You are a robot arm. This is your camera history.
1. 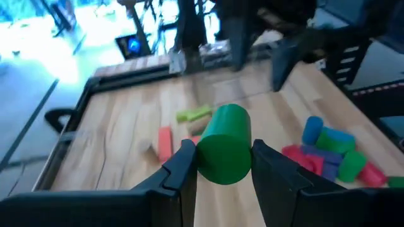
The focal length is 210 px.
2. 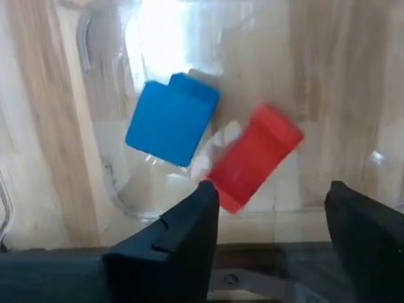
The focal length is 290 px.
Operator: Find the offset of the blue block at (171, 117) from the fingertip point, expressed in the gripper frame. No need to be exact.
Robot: The blue block at (171, 117) is 41 mm left, 25 mm up and 21 mm forward.
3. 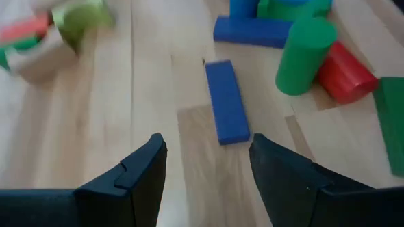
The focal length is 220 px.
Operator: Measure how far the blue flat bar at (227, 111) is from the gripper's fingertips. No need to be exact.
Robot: I estimate 76 mm.
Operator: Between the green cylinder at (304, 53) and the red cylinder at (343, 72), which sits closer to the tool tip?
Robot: Should be the green cylinder.
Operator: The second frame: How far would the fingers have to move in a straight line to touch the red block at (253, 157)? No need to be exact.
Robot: The fingertips are 49 mm from the red block at (253, 157).
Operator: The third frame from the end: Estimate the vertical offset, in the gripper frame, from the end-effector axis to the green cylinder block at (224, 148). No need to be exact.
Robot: Approximately 6 mm up.
